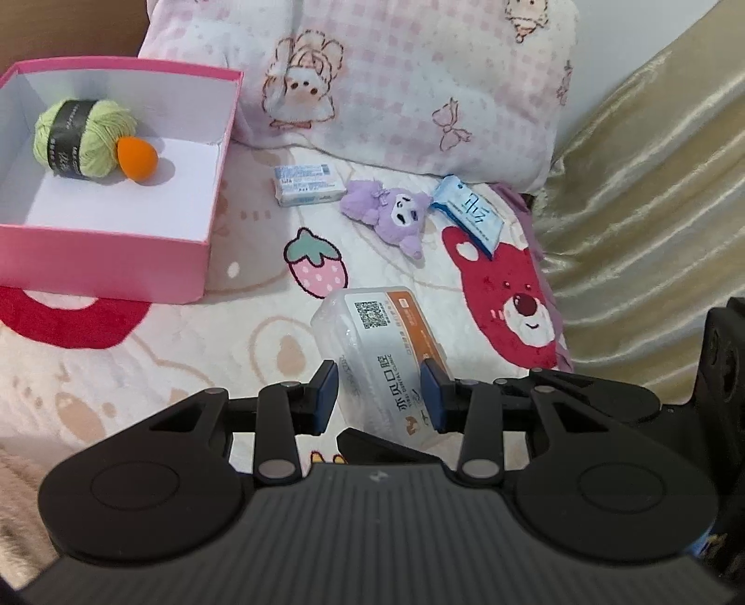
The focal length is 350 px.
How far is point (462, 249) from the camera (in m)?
0.465
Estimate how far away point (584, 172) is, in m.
0.742
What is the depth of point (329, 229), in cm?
38.2
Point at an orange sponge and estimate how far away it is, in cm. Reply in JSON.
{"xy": [136, 158], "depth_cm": 26.6}
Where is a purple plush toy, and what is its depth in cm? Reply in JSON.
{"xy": [394, 214], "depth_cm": 38.7}
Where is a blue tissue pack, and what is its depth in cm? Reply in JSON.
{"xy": [468, 214], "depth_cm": 47.6}
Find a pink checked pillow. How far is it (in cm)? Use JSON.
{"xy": [419, 84], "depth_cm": 39.2}
